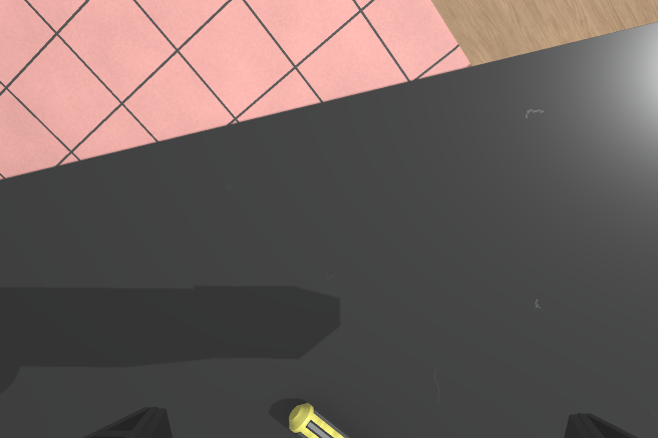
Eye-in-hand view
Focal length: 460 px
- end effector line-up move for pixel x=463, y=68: Right by 31 millimeters / up by 84 millimeters
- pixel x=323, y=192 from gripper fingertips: 82 millimeters
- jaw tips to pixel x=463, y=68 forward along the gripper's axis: 69 millimeters
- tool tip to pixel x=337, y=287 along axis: 68 millimeters
